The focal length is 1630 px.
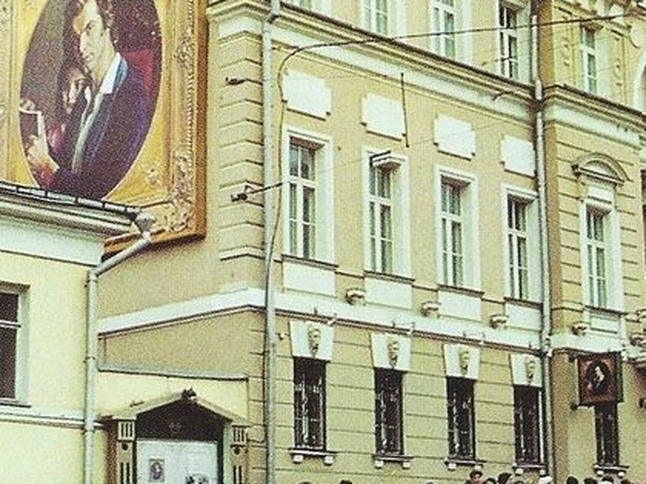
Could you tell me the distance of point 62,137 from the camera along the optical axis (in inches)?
1214

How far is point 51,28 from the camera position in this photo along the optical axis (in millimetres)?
31389

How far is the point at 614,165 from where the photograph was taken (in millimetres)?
34412

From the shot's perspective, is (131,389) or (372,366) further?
(372,366)

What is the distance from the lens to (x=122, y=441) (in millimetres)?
23559

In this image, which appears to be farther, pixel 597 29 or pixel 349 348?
pixel 597 29

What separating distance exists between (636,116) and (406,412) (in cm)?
966

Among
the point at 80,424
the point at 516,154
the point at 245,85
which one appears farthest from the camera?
the point at 516,154

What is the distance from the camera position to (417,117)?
99.6 feet

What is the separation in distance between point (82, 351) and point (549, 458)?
11715 mm

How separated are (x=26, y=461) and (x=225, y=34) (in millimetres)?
8777

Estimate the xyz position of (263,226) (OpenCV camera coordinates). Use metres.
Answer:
(-0.97, -0.25, 26.99)

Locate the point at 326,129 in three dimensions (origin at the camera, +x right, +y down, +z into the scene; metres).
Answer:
(0.07, -1.97, 28.58)

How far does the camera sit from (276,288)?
27.0 m

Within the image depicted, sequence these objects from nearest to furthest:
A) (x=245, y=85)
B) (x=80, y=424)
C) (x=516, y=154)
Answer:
(x=80, y=424) < (x=245, y=85) < (x=516, y=154)

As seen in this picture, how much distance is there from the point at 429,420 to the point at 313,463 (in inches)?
129

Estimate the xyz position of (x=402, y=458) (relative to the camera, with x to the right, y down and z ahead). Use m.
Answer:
(1.40, 3.82, 28.69)

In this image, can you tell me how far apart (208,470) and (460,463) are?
20.8 feet

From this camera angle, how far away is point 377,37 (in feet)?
96.3

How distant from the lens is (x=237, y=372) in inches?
1031

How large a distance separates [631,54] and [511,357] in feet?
26.4

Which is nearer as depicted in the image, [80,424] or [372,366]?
[80,424]

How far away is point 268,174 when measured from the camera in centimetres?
2716
